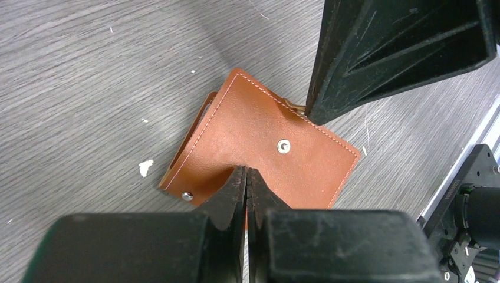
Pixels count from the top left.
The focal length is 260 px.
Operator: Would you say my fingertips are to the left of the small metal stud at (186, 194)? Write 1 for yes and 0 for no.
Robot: 0
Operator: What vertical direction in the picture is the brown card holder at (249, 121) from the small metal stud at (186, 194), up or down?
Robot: up
